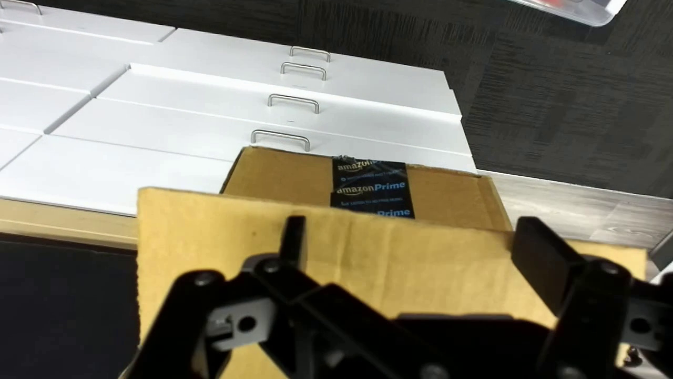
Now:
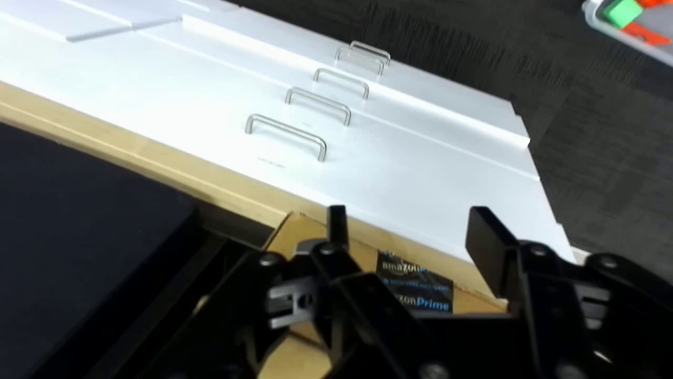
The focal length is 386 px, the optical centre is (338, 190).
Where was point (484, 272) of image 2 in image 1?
on the gripper
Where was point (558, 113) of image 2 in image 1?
[487, 68]
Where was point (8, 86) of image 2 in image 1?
[28, 206]
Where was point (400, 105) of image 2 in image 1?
[349, 110]
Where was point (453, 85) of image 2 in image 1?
[391, 67]
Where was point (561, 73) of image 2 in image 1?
[483, 34]
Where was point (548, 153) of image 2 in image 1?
[484, 103]
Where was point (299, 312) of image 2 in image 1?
on the gripper
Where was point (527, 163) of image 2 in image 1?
[461, 143]
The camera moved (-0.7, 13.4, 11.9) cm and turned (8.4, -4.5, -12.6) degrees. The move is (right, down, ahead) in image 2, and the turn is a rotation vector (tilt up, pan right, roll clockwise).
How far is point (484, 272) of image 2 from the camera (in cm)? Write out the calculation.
Match in image 1: it moves with the camera, so can't triangulate
Estimated depth ~ 15.4 cm
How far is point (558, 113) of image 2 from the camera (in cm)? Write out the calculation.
Match in image 1: (487, 68)
Lens distortion: small
Corrected for the turn = (487, 68) rotated by (-8.4, 4.5, 12.6) degrees = (535, 163)
Disparity in y = 163 - 113 = 50 px
Pixels from centre = 163 - 190 = -27 px
Depth = (focal length * move down - pixels from centre * move ahead) / disparity = (386 * 13.4 - (-27) * 11.9) / 50 = (5172.4 - (-321.3)) / 50 = 5493.7 / 50 = 109.9 cm
